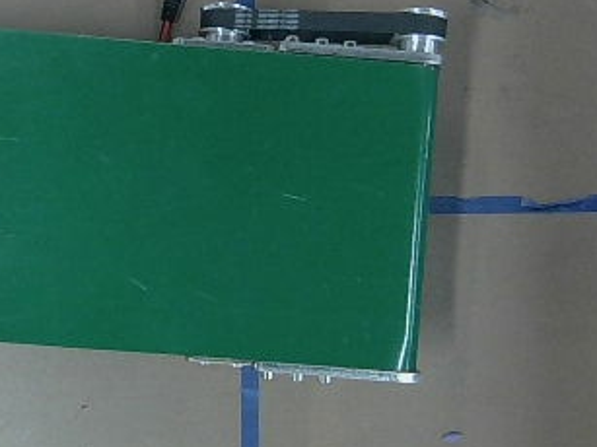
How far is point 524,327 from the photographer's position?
52.6 cm

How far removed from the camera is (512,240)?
525 millimetres

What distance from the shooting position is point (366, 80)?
17.35 inches

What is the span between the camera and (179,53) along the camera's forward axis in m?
0.432

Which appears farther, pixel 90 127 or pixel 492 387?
pixel 492 387

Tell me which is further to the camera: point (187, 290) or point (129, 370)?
point (129, 370)

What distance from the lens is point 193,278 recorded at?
0.433 meters

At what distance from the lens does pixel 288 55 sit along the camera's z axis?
437 mm

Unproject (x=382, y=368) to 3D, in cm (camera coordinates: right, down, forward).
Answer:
(4.0, 7.0, 44.0)

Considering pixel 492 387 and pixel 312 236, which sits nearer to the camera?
pixel 312 236

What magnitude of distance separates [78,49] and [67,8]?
80mm

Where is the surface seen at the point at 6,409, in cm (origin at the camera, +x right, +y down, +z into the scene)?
(-16.3, 10.4, 49.0)

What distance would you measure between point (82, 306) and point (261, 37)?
0.541 ft

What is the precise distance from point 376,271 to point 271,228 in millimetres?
55

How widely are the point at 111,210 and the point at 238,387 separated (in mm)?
137

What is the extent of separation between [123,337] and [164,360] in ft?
0.251

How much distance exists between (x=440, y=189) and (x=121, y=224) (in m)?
0.190

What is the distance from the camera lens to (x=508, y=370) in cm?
52.5

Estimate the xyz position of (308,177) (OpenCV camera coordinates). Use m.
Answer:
(0.004, -0.022, 0.439)

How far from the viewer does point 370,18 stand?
0.448m

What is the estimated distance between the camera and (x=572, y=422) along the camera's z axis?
529mm
